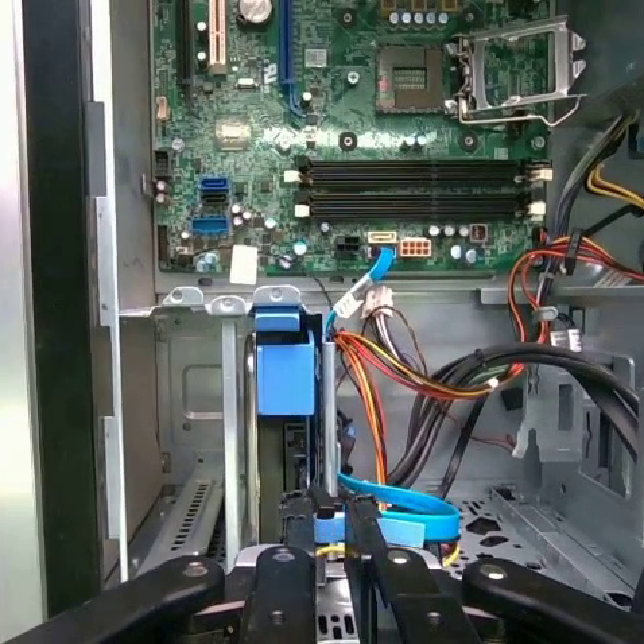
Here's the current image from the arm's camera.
How wide should I open the fingers to get around the processor chip at (411, 88)? Answer in meters. Reply in plain English.
The processor chip at (411, 88): about 0.042 m.
